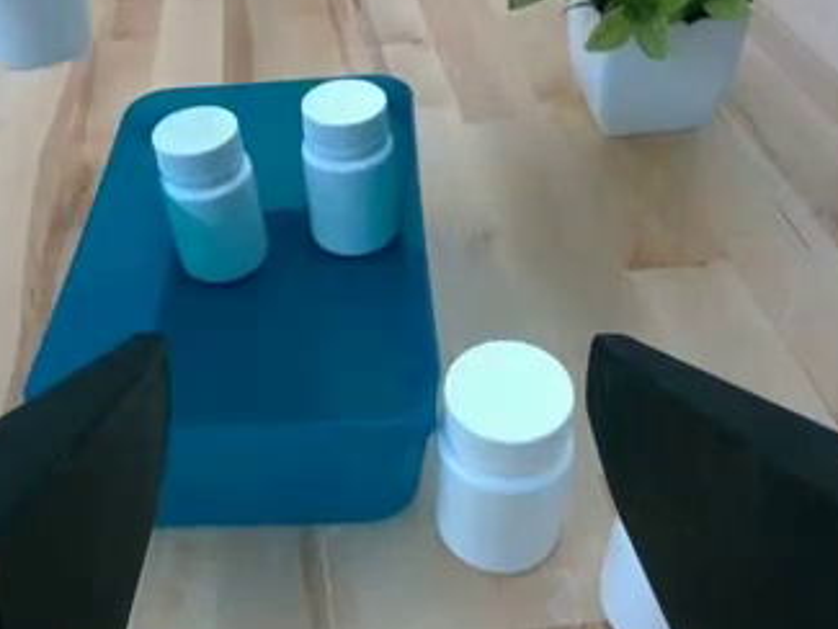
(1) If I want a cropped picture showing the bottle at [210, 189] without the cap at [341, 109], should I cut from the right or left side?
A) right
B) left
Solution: A)
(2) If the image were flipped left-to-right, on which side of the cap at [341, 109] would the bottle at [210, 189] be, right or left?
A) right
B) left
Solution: A)
